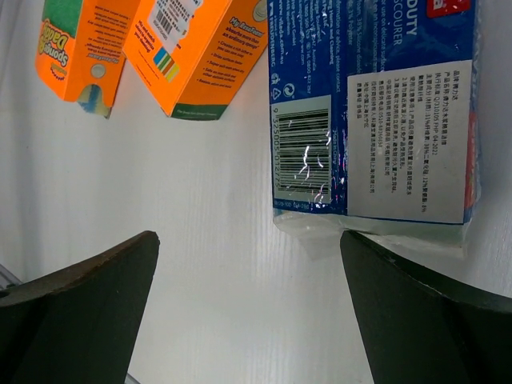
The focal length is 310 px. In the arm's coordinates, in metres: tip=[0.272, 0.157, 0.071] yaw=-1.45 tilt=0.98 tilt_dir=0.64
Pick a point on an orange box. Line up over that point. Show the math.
Orange box: pixel (193, 50)
Spot straight below the gripper: (306, 222)
Gap right in the image ≈ -0.048 m
Gap up in the image ≈ 0.101 m
Image right, in the arm's axes = (cos(yaw), sin(yaw)) = (cos(-1.45), sin(-1.45)) = (0.121, -0.993)
Image up, in the arm's axes = (-sin(yaw), cos(yaw)) = (0.993, 0.121)
Move = gap right × image right + gap up × image up = -0.048 × (0.121, -0.993) + 0.101 × (0.993, 0.121) = (0.094, 0.060) m
Target = tip + move = (0.272, 0.157) + (0.094, 0.060) = (0.366, 0.217) m
Length of the move = √(0.094² + 0.060²) = 0.112 m
Already lined up (within 0.02 m)? 0.112 ≥ 0.02, so no
